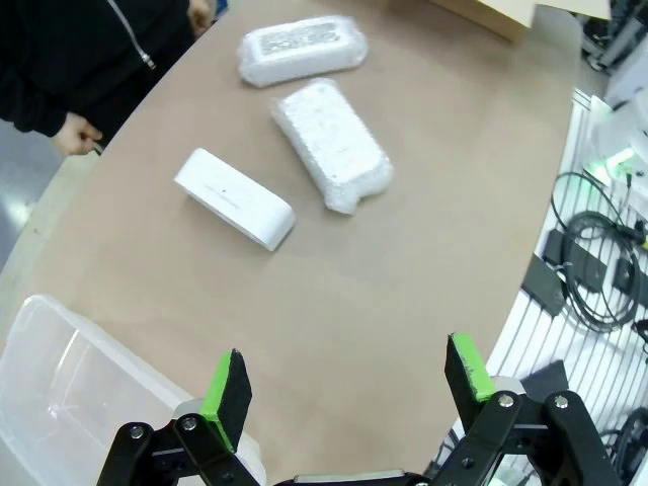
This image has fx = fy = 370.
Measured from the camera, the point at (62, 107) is 511 mm away.
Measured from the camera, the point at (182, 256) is 427 mm away.
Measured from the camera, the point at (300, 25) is 453 mm away.
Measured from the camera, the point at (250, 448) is 344 mm away.
